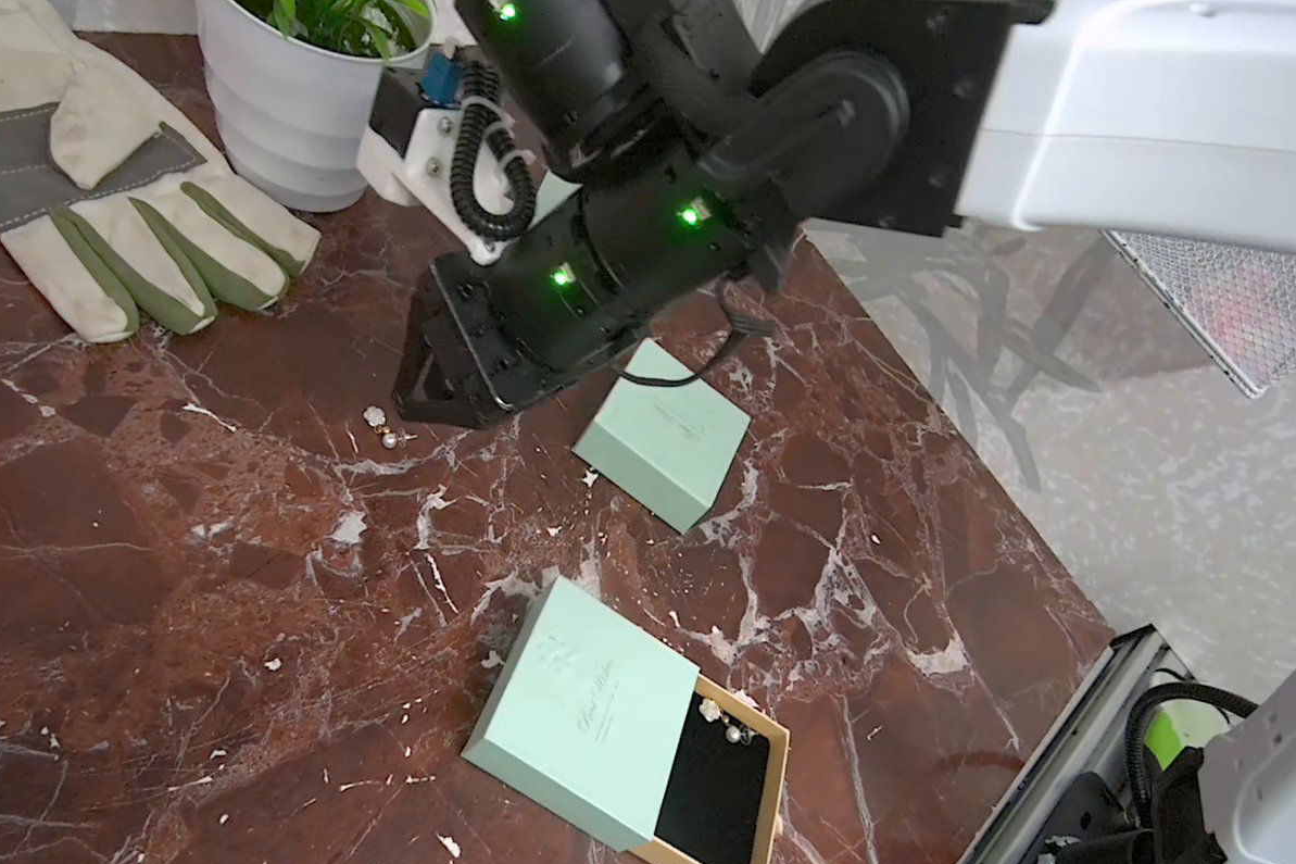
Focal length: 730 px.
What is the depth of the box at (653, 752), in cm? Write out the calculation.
Real size: about 16.7 cm
Edges: (506, 663), (776, 827)
Size in pixels = sqrt((776 - 506)^2 + (827 - 663)^2) = 316 px
Depth = focal length * real size / size in pixels = 730 * 16.7 / 316 = 38.6 cm
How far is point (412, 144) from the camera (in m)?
0.32
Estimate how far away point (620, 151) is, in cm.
26.6
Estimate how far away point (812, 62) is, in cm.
20.7
